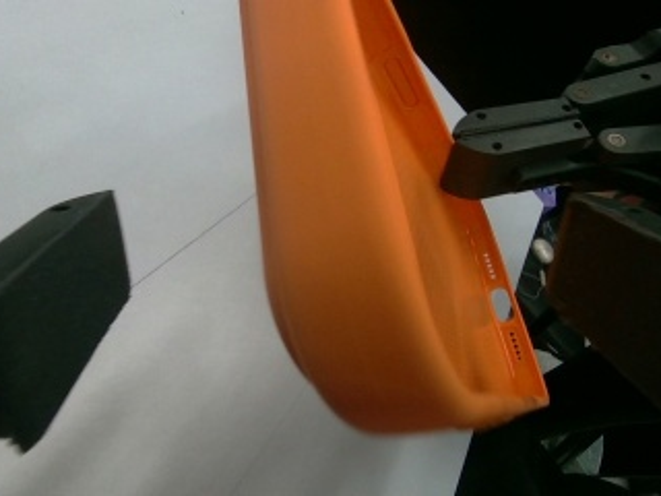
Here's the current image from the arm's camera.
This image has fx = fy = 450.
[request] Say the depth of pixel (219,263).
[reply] 0.224 metres.
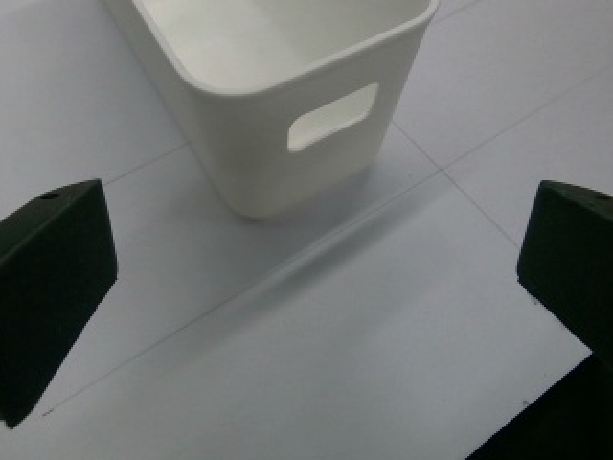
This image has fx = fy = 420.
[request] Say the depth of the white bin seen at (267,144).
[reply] 0.151 metres.
